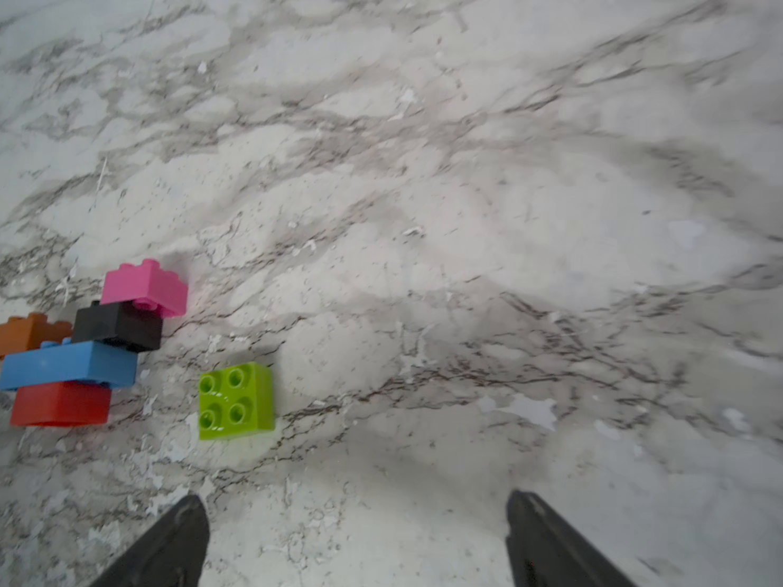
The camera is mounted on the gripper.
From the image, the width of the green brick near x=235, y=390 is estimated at 4 centimeters.
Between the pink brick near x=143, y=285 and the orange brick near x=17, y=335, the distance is 9 centimeters.
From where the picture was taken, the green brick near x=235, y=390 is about 18 centimeters away.
